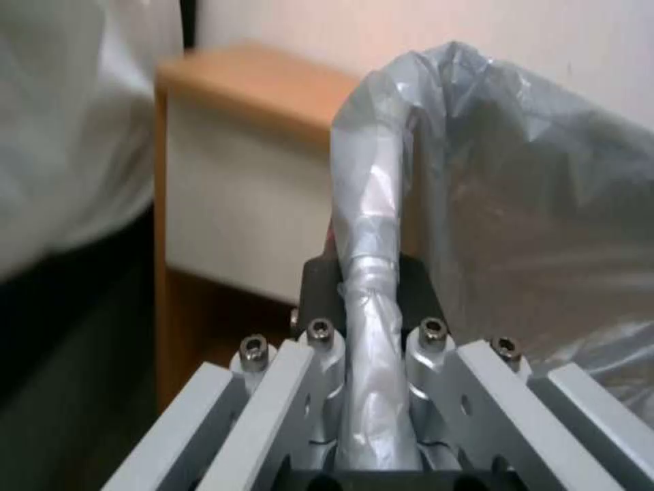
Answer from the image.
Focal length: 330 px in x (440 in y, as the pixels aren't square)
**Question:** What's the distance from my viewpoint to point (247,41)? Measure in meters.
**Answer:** 0.574m

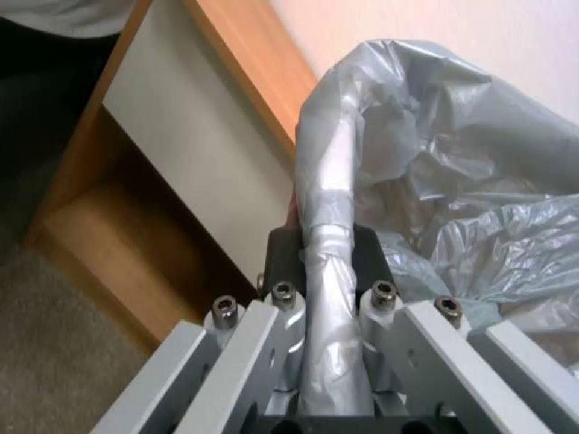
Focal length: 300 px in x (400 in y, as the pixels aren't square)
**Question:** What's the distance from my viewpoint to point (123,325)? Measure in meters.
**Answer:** 0.522m

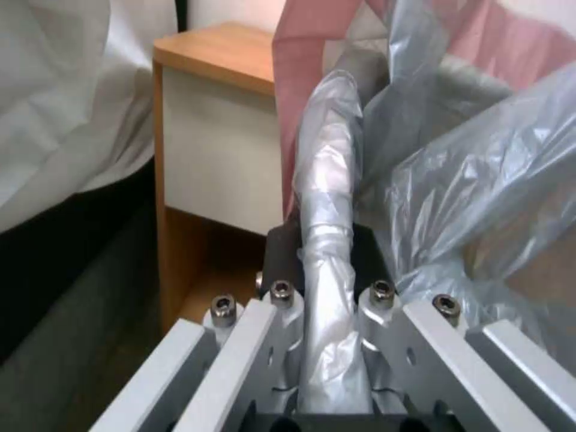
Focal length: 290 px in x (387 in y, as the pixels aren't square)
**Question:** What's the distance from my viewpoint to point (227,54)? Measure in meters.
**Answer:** 0.355m

